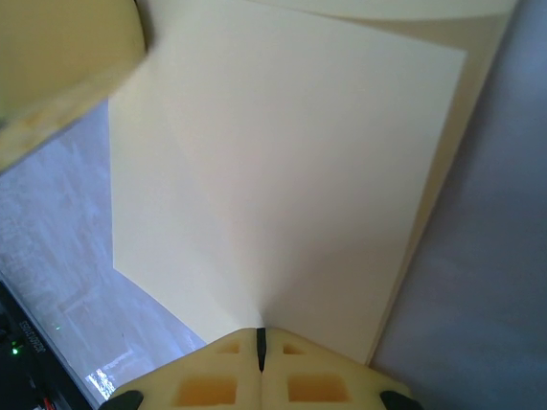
Q1. If I'm looking through this camera, how far away is point [0, 382]? No need to be exact. Use a full sentence.
A1. From where the picture was taken, point [0, 382] is about 28 cm away.

Q2. Next, the distance between point [65, 56] and point [0, 382]. No need to be exact. Use a full sentence.
A2. The real-world distance between point [65, 56] and point [0, 382] is approximately 32 cm.

Q3. Are the camera and point [65, 56] separated by more than 10 cm?
A3. No.

Q4. Tell me how far into the scene point [382, 333] sits, measured from the camera. No need to be exact. Use a full sentence.
A4. The distance from the camera to point [382, 333] comes out to 7 cm.

Q5. Point [186, 102] — depth? No need to be exact. Tell me briefly.
A5. The range from the camera to point [186, 102] is 9 cm.

